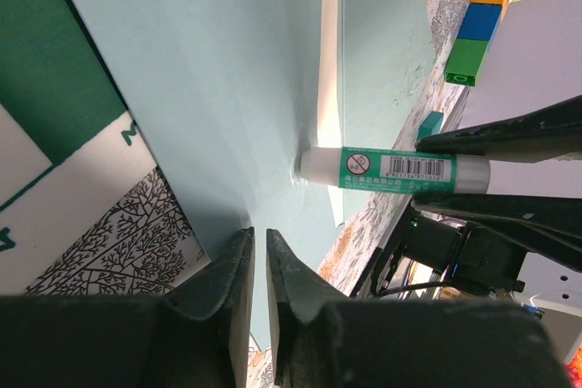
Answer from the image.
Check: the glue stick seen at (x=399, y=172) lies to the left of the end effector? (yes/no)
no
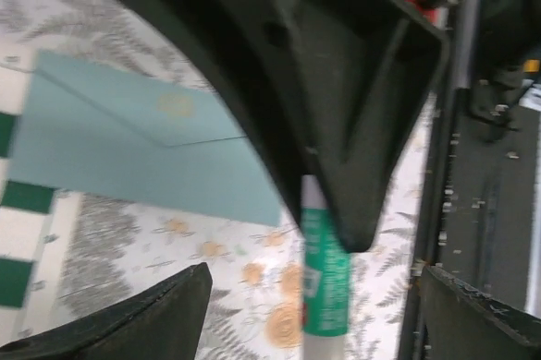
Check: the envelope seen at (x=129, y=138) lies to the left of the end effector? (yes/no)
yes
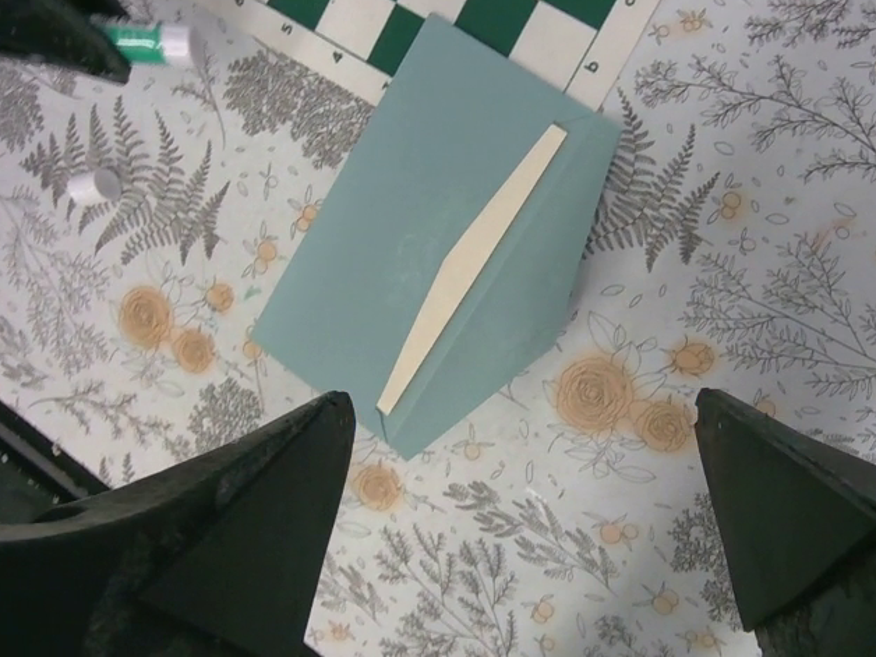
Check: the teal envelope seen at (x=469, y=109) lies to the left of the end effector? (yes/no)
yes
